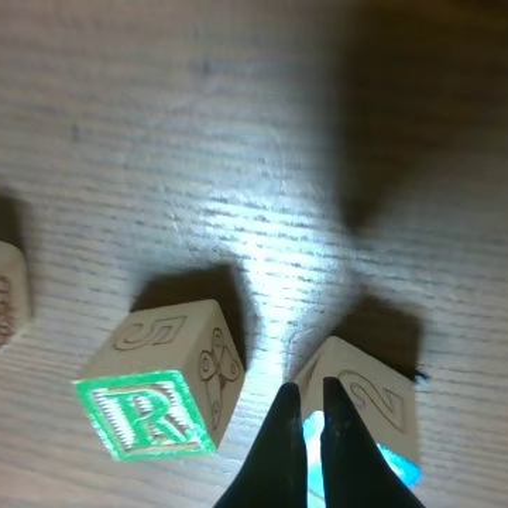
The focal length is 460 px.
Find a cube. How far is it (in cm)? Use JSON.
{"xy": [158, 387], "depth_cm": 10.8}
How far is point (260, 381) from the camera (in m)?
0.14
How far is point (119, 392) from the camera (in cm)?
11.0
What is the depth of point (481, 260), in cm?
11.5
